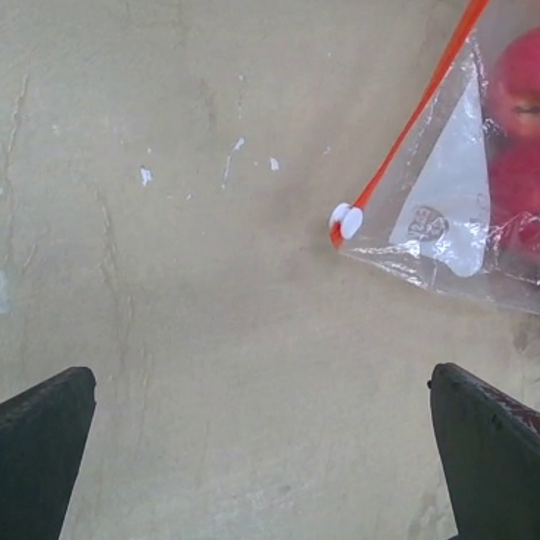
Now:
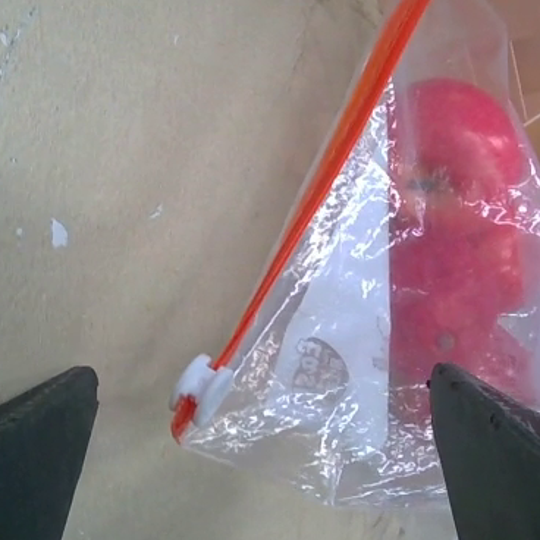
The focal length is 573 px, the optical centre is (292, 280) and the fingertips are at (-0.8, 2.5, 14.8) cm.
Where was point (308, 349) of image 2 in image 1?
[421, 212]
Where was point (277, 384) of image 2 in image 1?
[399, 228]
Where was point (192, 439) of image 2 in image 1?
[345, 249]
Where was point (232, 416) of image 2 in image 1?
[368, 240]
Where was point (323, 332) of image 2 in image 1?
[430, 202]
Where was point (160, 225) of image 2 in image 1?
[329, 157]
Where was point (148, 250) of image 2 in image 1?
[323, 171]
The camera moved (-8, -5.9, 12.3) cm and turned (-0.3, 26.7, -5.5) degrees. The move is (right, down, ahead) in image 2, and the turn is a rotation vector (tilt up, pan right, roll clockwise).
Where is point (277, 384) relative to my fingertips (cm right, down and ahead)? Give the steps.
Same point in image 1: (399, 228)
Lens distortion: small
With the camera's turn undone = (399, 228) rotated by (0.3, -26.7, 5.5) degrees = (132, 221)
Parallax in y = 221 - 384 = -163 px
Pixels from centre = 221 - 280 = -59 px
Depth = (focal length * move down - pixels from centre * move ahead) / parallax = (573 * (-5.9) - (-59) * 12.3) / (-163) = (-3380.7 - (-725.7)) / (-163) = -2655 / (-163) = 16.3 cm
Right of the camera = (x - centre x) * depth / focal length = (277 - 292) * 16.3 / 573 = -0.4 cm
Down from the camera = (y - centre y) * depth / focal length = (384 - 280) * 16.3 / 573 = 3.0 cm
From the fingertips = (right, down, depth) - fingertips = (-0.4, 3.0, 16.3) - (-0.8, 2.5, 14.8) = (0.4, 0.5, 1.5) cm
Between the fingers? maybe
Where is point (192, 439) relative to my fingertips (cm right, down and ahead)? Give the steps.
Same point in image 1: (345, 249)
Lens distortion: small
With the camera's turn undone = (345, 249) rotated by (0.3, -26.7, 5.5) degrees = (71, 236)
Parallax in y = 236 - 439 = -203 px
Pixels from centre = 236 - 280 = -44 px
Depth = (focal length * move down - pixels from centre * move ahead) / parallax = (573 * (-5.9) - (-44) * 12.3) / (-203) = (-3380.7 - (-541.2)) / (-203) = -2839.5 / (-203) = 14.0 cm
Right of the camera = (x - centre x) * depth / focal length = (192 - 292) * 14.0 / 573 = -2.4 cm
Down from the camera = (y - centre y) * depth / focal length = (439 - 280) * 14.0 / 573 = 3.9 cm
From the fingertips = (right, down, depth) - fingertips = (-2.4, 3.9, 14.0) - (-0.8, 2.5, 14.8) = (-1.6, 1.4, -0.8) cm
Between the fingers? yes
